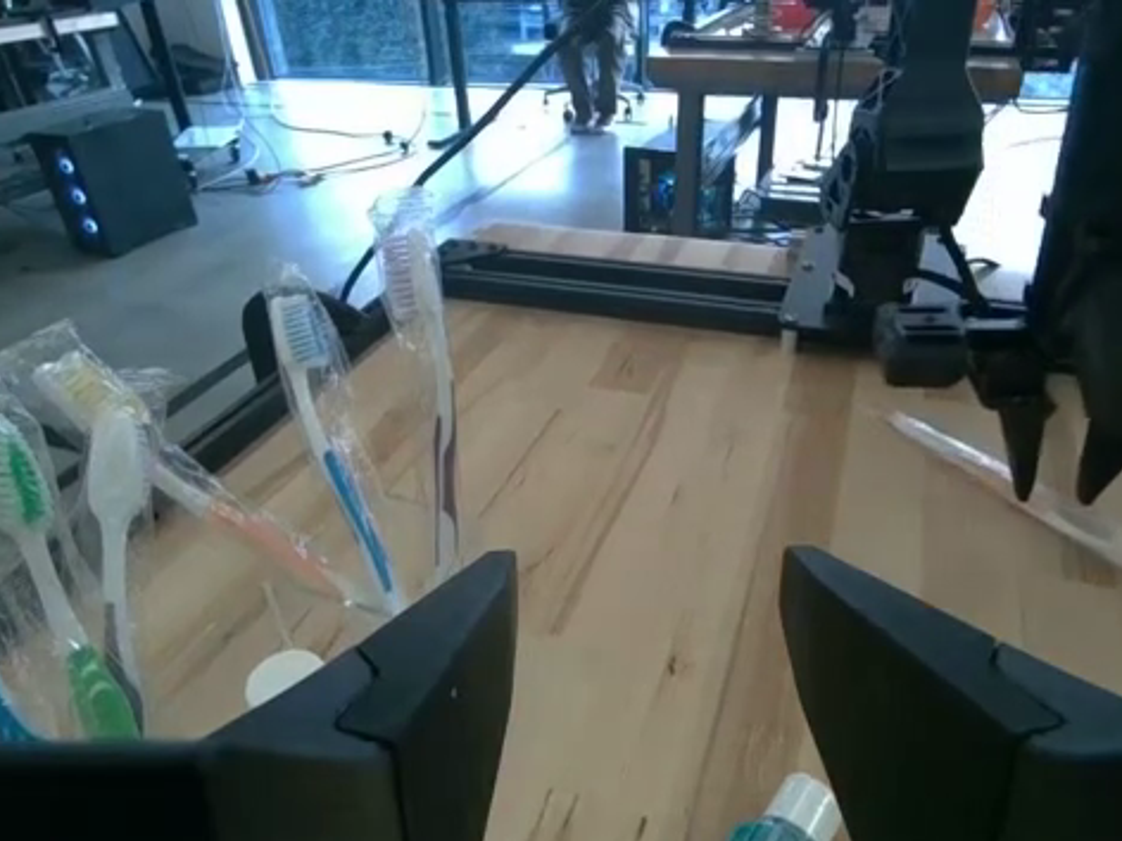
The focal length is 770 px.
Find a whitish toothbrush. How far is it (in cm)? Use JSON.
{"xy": [120, 450], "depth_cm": 21.7}
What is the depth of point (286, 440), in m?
0.497
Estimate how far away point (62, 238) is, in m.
3.349
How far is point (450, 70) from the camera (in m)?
4.526
